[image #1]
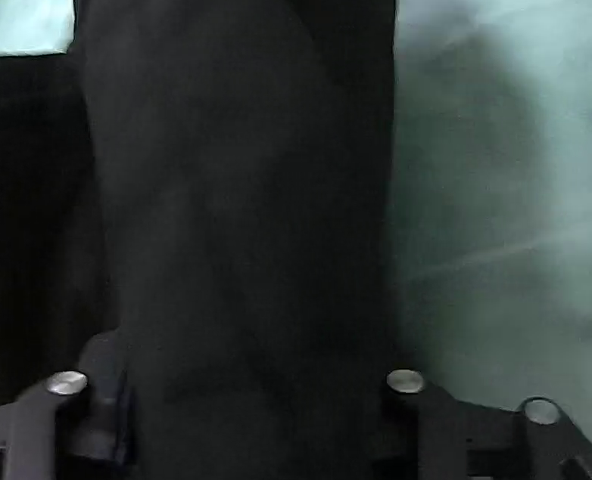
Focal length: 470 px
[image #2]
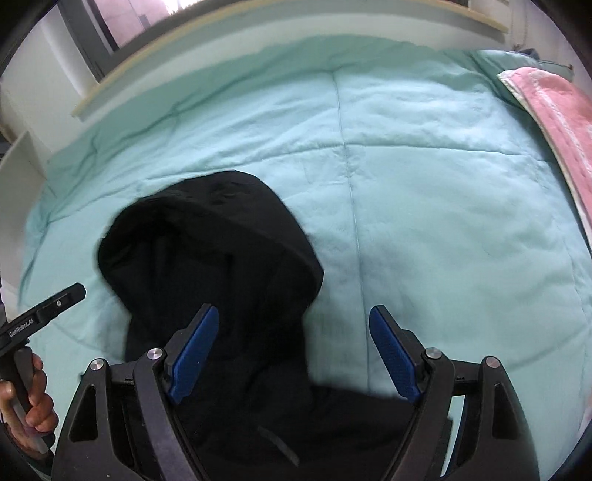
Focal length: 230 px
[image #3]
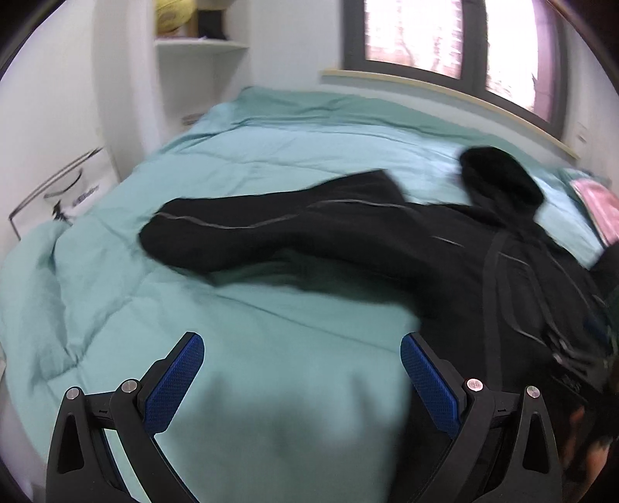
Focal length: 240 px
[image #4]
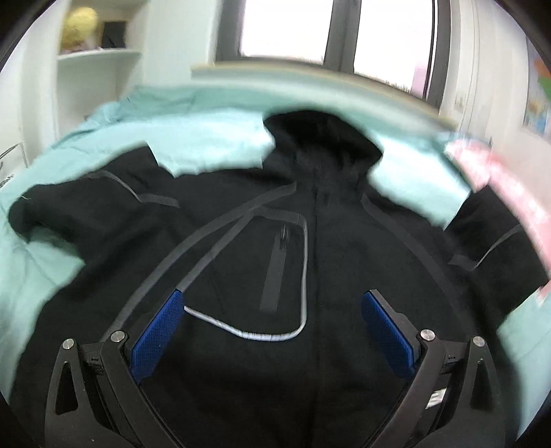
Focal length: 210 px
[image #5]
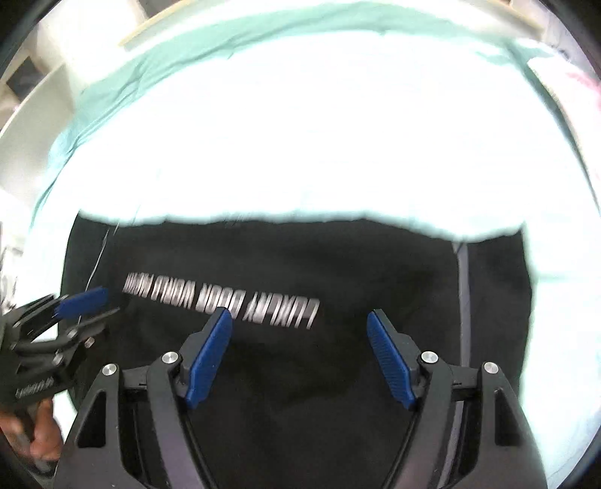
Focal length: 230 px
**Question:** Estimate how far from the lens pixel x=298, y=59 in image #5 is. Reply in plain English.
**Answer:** The estimated depth of pixel x=298, y=59 in image #5 from the camera is 34.6 cm.

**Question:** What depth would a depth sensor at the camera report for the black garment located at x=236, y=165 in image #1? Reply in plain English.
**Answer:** Judging by eye, the black garment located at x=236, y=165 in image #1 is 8.7 cm from the camera.

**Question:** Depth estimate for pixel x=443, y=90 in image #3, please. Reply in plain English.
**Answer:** Looking through the camera, pixel x=443, y=90 in image #3 is about 60.8 cm away.

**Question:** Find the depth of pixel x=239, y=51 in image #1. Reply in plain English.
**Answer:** The z-distance from the camera to pixel x=239, y=51 in image #1 is 9.3 cm.

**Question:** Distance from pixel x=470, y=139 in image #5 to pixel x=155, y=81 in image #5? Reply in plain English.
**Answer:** distance from pixel x=155, y=81 in image #5 to pixel x=470, y=139 in image #5 is roughly 79.3 cm

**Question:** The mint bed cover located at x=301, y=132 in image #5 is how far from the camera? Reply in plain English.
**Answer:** Looking through the camera, the mint bed cover located at x=301, y=132 in image #5 is about 28.5 cm away.

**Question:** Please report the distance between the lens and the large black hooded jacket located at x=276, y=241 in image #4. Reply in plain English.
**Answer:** The estimated depth of the large black hooded jacket located at x=276, y=241 in image #4 from the camera is 23.9 cm.

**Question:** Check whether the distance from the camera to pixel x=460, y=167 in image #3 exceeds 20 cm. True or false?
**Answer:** true

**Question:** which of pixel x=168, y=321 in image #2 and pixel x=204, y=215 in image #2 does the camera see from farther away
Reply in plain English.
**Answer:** Out of pixel x=168, y=321 in image #2 and pixel x=204, y=215 in image #2, the one further from the camera is pixel x=168, y=321 in image #2.

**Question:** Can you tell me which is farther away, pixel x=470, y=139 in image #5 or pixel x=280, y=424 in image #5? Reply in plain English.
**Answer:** Looking at pixel x=470, y=139 in image #5 and pixel x=280, y=424 in image #5, the one further back is pixel x=470, y=139 in image #5.

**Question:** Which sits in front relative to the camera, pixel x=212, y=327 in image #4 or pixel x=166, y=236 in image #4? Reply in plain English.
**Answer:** Depth-wise, of pixel x=212, y=327 in image #4 and pixel x=166, y=236 in image #4, the nearer is pixel x=212, y=327 in image #4.

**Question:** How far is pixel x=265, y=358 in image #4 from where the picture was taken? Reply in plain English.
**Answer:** The depth at pixel x=265, y=358 in image #4 is 13.8 cm.

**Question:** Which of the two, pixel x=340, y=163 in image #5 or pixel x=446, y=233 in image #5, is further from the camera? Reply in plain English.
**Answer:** In terms of distance to the camera, between pixel x=340, y=163 in image #5 and pixel x=446, y=233 in image #5 the larger belongs to pixel x=340, y=163 in image #5.

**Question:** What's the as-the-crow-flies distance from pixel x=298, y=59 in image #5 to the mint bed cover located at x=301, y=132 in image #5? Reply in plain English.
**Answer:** As the crow flies, pixel x=298, y=59 in image #5 to the mint bed cover located at x=301, y=132 in image #5 is 23.0 cm.

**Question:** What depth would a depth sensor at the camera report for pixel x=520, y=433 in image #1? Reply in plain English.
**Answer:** Pixel x=520, y=433 in image #1 sits 7.3 cm from the camera.

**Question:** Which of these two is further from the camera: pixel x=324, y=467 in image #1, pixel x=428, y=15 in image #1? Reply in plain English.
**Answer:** In terms of distance to the camera, between pixel x=324, y=467 in image #1 and pixel x=428, y=15 in image #1 the larger belongs to pixel x=428, y=15 in image #1.

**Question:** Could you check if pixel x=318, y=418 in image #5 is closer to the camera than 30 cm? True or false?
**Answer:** true

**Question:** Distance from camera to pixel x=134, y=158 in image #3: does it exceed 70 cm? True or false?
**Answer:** false

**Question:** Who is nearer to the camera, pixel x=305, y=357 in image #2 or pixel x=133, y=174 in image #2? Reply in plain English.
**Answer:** Out of pixel x=305, y=357 in image #2 and pixel x=133, y=174 in image #2, closest to the camera is pixel x=305, y=357 in image #2.

